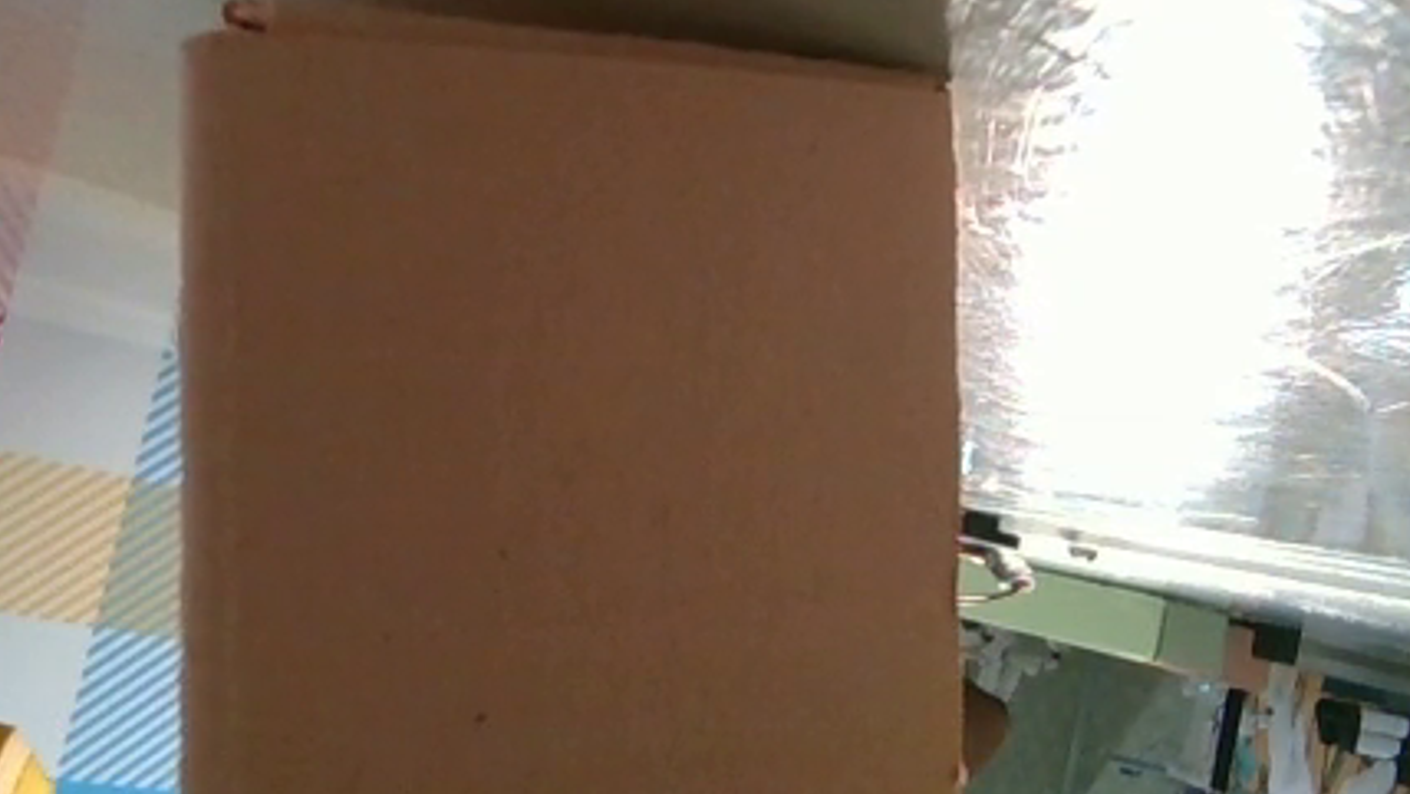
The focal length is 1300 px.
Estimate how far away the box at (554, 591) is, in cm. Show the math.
Physical size: about 3.9 cm
Opposite edges: (186, 591), (953, 591)
Size in pixels = 953 - 186 = 767 px
Distance = focal length * physical size / size in pixels = 1300 * 3.9 / 767 = 6.6 cm
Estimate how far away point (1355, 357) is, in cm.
11.7
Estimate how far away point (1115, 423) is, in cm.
18.9
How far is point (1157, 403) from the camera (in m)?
0.165
